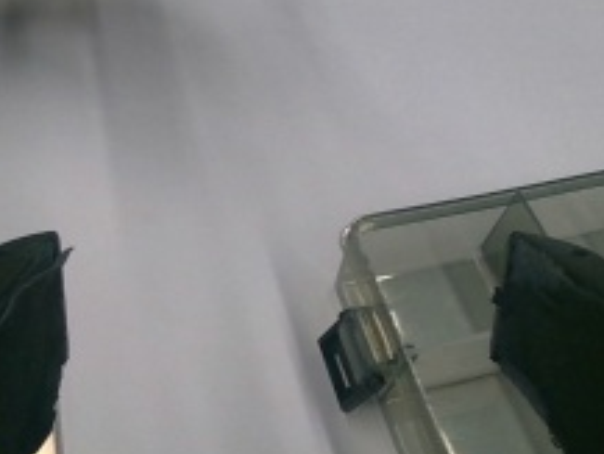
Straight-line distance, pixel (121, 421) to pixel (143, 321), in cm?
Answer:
3.7 cm
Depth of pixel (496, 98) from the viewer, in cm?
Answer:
31.3 cm
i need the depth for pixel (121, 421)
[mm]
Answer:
198 mm
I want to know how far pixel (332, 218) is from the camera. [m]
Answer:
0.258 m
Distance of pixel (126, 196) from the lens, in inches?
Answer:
9.9 in
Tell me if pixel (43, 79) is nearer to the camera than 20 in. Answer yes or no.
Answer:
yes
